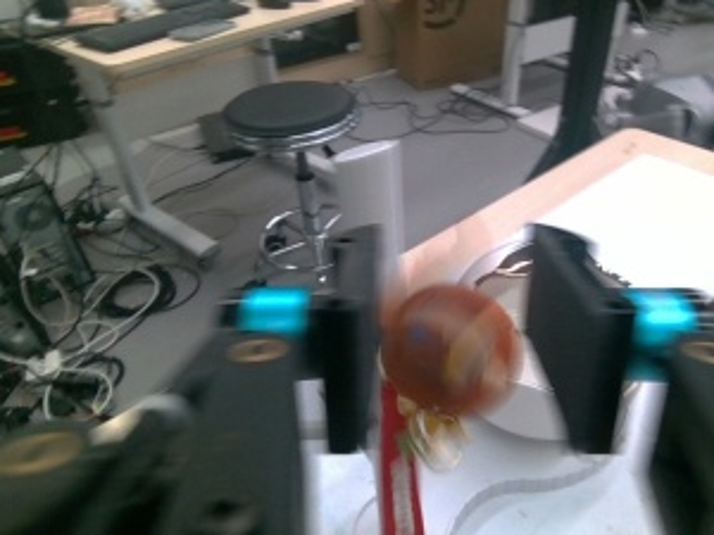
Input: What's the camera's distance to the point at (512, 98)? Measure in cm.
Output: approximately 221.8cm
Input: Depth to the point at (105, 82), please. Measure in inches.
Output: approximately 58.6in
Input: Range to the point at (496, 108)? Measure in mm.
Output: approximately 2264mm
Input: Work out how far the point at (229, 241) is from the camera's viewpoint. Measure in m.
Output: approximately 1.679m
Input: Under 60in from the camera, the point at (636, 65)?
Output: no
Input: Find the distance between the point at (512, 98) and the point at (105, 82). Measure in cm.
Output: approximately 157.5cm
